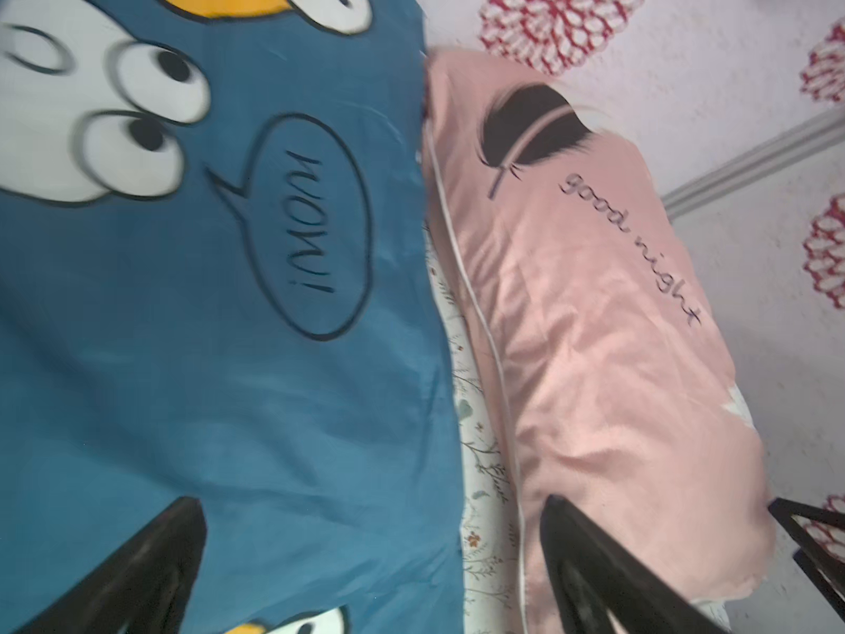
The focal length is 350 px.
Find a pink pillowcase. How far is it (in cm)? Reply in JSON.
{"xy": [624, 430], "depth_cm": 30.1}
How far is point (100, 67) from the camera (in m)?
0.23
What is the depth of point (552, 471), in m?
0.30
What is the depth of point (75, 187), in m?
0.20
